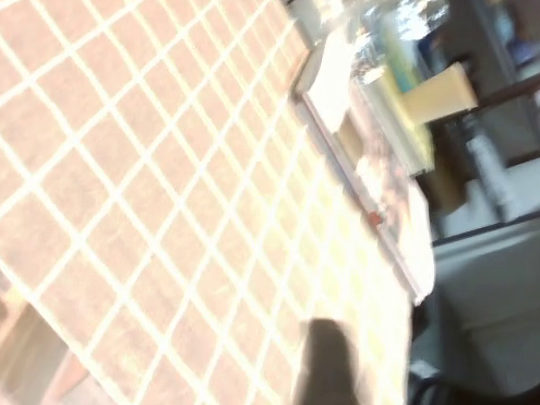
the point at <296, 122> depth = 70.6 centimeters
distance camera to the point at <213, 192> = 50.9 centimeters
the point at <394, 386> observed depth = 65.7 centimeters
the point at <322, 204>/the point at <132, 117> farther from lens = the point at <322, 204>
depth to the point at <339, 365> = 9.8 centimeters
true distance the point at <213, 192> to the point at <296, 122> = 22.4 centimeters
